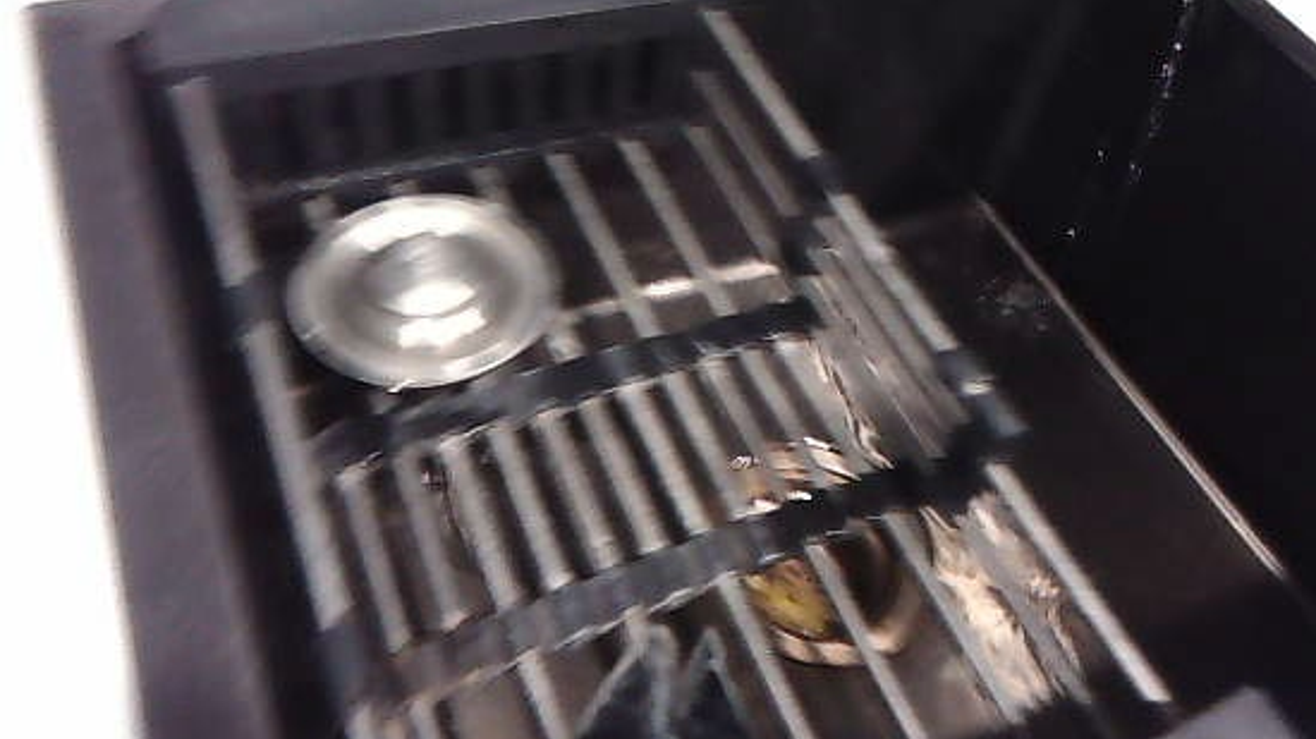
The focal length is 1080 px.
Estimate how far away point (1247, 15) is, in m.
0.508
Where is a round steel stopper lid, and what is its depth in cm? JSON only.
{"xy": [422, 290], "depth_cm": 37.7}
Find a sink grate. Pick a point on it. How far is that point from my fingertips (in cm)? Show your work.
Where the fingertips would meet: at (680, 679), depth ≈ 9.5 cm
Sink grate: at (508, 522), depth ≈ 35.3 cm
Ahead = object depth - fingertip depth = 35.3 - 9.5 = 25.8 cm
Right of the fingertips ≈ -8.1 cm
Down from the fingertips ≈ 5.2 cm
Distance = √(ahead² + right² + down²) = √(25.8² + (-8.1)² + 5.2²) = 27.5 cm
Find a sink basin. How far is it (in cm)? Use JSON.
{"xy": [1156, 235], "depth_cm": 57.8}
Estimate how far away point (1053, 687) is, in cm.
34.3
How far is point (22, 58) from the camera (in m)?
0.349
